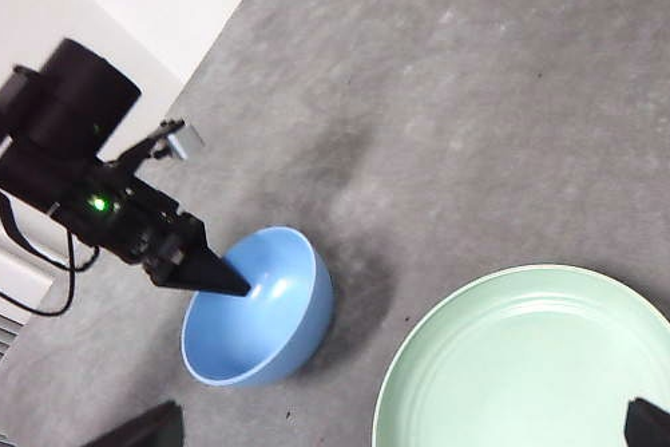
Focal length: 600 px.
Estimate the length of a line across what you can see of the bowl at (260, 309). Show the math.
Physical span ≈ 12.8 cm
Edges: (210, 385), (311, 244)
Apparent span = √((311 - 210)² + (385 - 244)²) = 173 px
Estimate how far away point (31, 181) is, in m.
0.398
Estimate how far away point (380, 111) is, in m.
0.607
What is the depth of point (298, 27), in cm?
78.3
